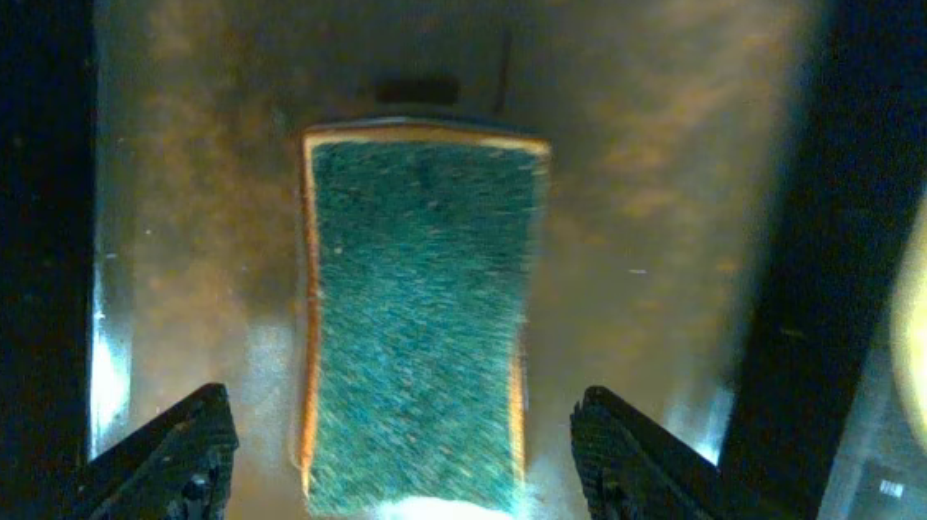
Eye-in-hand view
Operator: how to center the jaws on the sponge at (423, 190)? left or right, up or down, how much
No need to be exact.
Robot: right by 0 inches, up by 1 inch
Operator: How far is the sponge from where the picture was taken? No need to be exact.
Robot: 4 inches
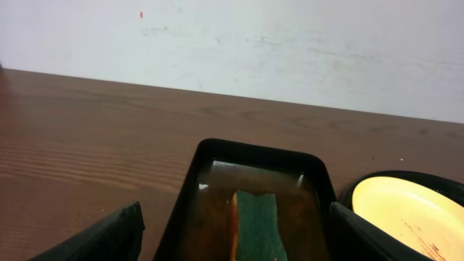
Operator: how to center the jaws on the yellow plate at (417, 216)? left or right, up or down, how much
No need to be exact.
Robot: right by 10 inches, down by 7 inches
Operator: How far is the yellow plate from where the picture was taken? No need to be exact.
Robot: 13 inches
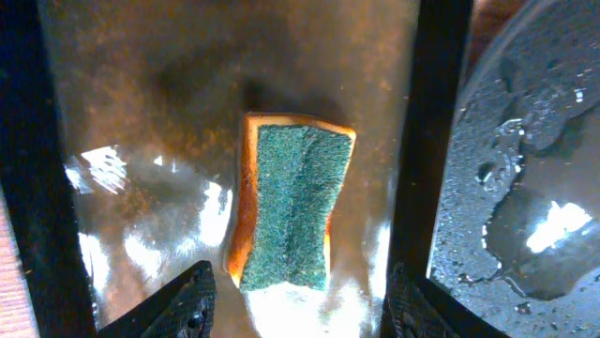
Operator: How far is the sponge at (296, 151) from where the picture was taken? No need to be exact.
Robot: 5 inches
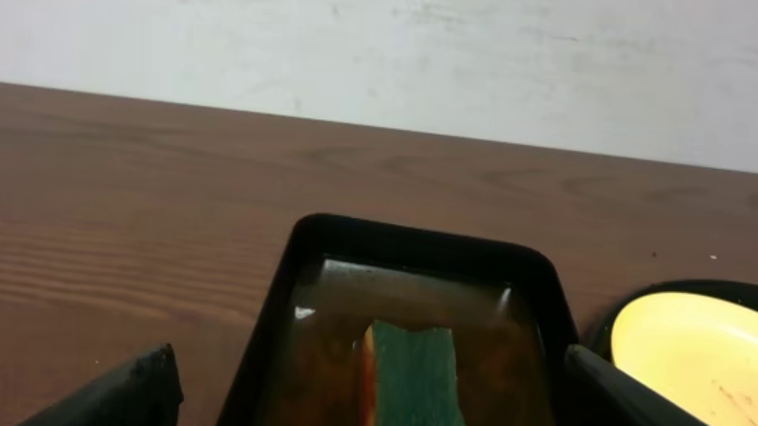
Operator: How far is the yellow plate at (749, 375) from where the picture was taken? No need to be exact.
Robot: 13 inches
